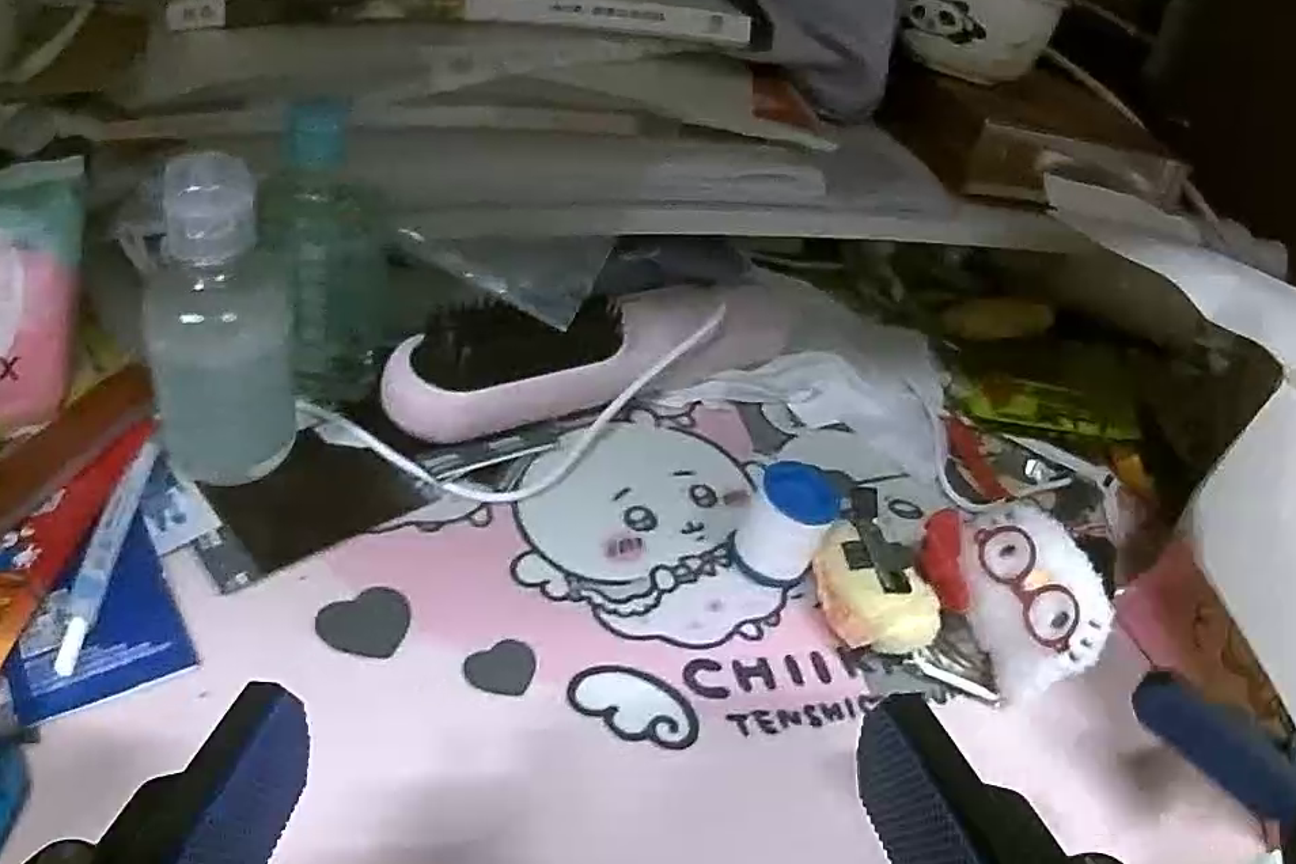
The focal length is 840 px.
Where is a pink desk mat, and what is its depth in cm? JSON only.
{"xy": [436, 775], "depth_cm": 21.1}
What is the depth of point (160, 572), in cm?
23.3
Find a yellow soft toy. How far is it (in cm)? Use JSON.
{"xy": [878, 591], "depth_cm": 26.3}
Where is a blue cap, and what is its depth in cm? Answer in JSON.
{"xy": [798, 488], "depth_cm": 27.3}
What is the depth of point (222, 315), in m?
0.23
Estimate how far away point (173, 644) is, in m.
0.22
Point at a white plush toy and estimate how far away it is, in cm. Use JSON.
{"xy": [1037, 598], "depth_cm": 24.7}
